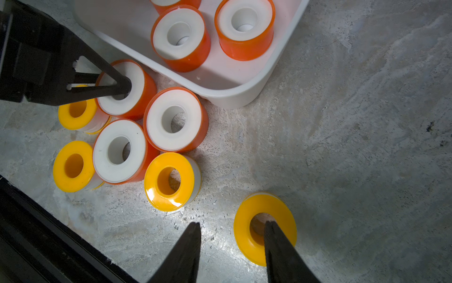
1. Sideways move to line up with the yellow roll at pixel (76, 176), please.
left: 19.1 cm
2. How far is it from the fingertips to the sealing tape at pixel (179, 35)?
22.1 cm
3. Could you estimate how far the yellow roll at pixel (76, 176) is from the camera?
19.7 cm
